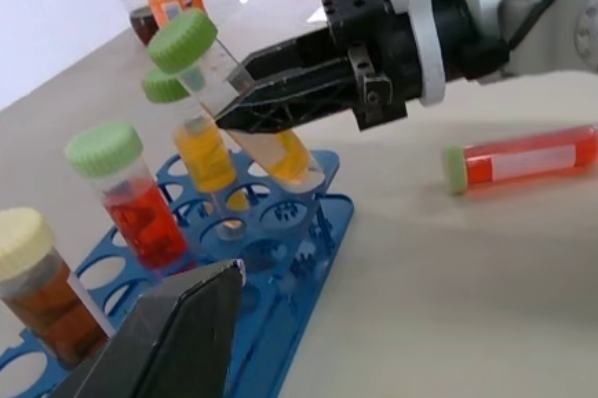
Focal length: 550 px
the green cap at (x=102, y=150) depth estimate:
10 in.
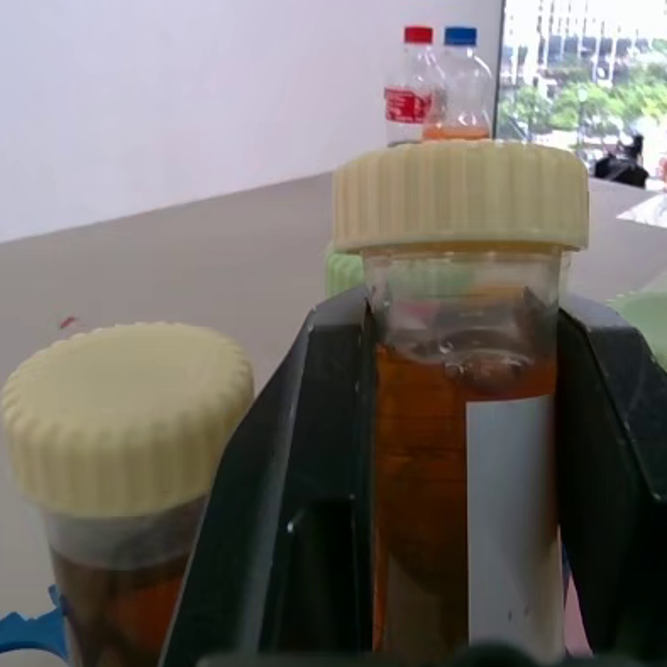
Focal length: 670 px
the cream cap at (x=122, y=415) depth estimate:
3 in.
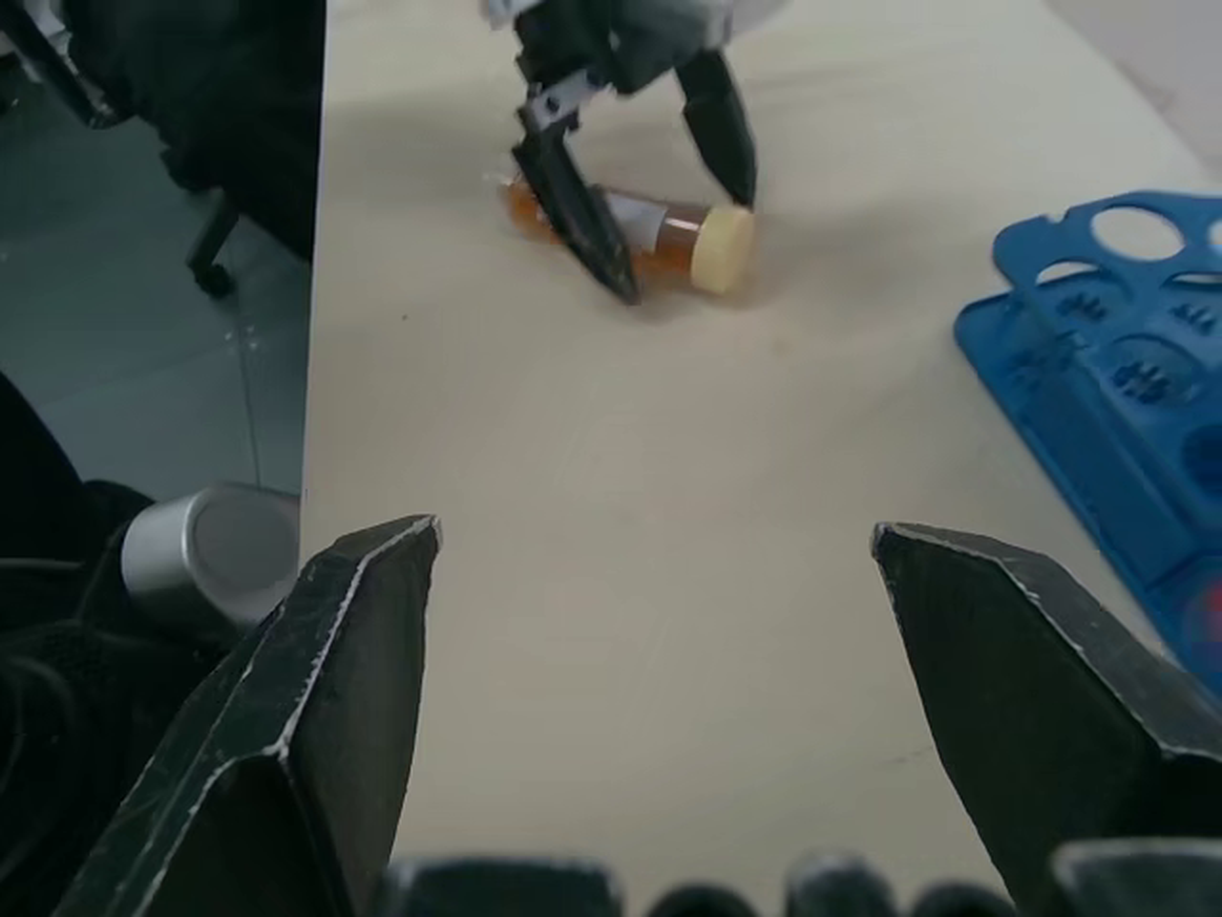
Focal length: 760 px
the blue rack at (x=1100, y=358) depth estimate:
9 in.
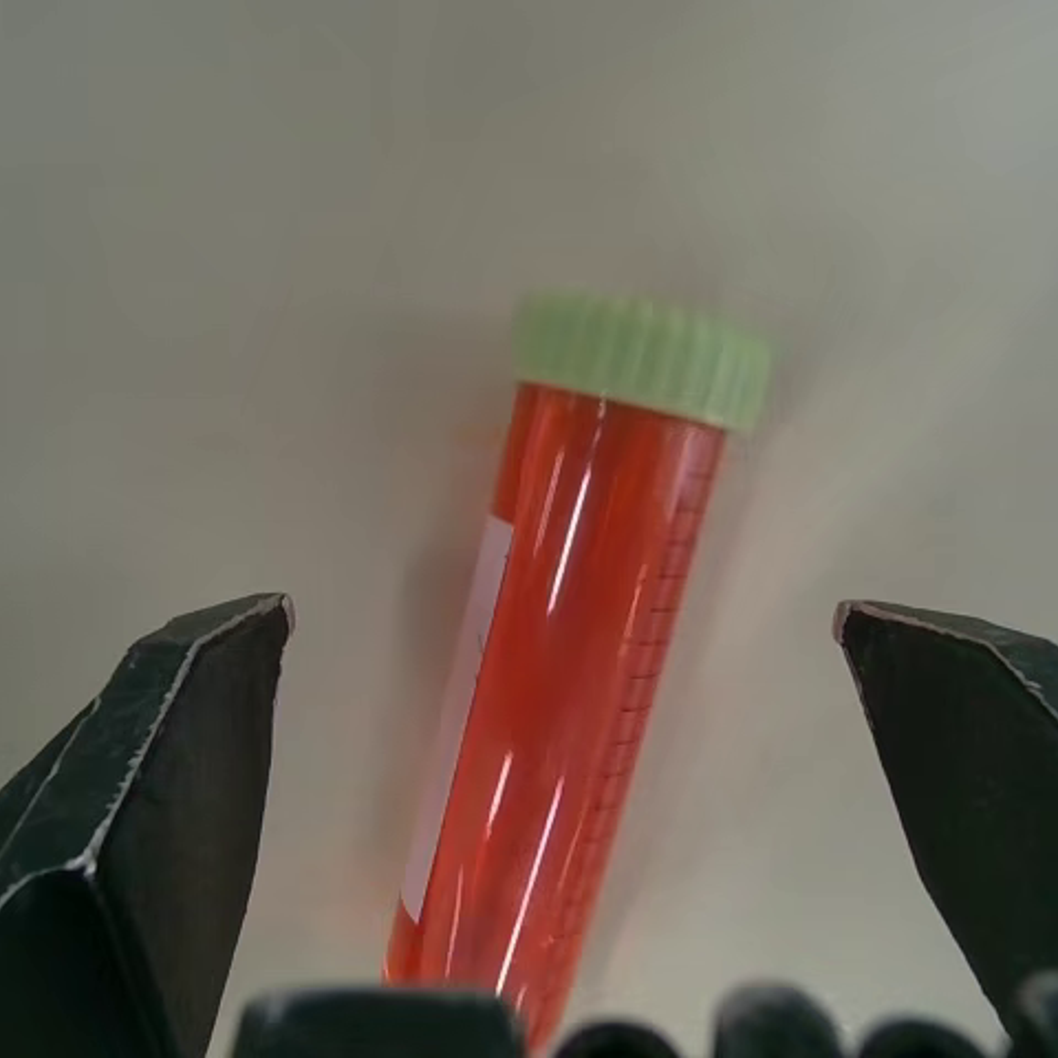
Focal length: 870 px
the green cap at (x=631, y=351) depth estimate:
4 in.
